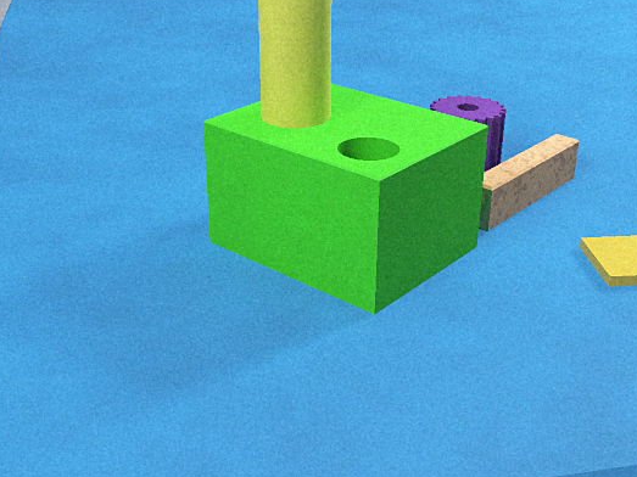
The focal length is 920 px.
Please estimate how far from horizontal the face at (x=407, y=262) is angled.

90 deg

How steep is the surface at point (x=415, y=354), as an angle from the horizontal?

0 deg

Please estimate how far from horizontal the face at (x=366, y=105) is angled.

0 deg

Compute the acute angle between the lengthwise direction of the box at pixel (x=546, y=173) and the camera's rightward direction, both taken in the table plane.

48 deg

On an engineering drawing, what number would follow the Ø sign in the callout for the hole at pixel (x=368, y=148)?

0.016 m

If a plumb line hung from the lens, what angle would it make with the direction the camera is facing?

63 deg

